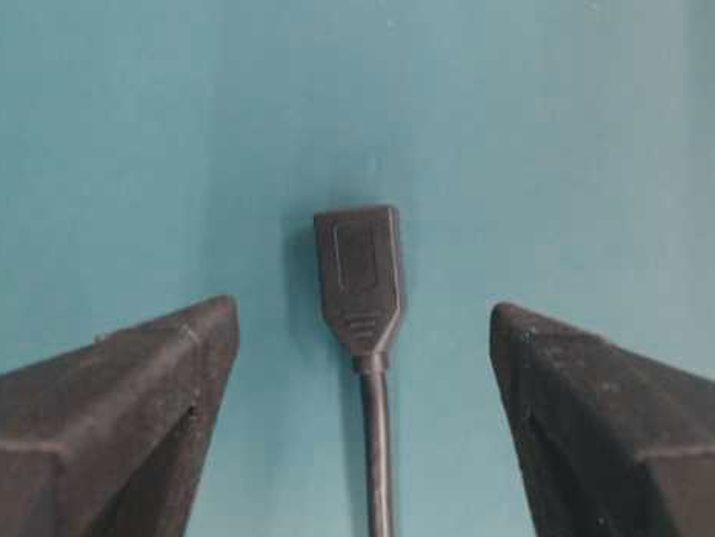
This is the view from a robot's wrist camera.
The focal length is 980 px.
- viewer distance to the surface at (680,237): 23.4 centimeters
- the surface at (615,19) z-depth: 23.6 centimeters
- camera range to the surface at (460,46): 23.6 centimeters
